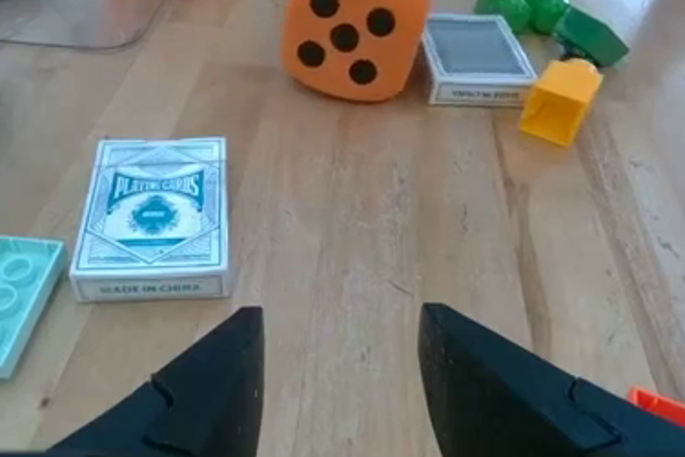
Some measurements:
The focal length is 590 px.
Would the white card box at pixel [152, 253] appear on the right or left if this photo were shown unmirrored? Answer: left
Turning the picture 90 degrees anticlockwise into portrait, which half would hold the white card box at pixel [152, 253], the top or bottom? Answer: bottom
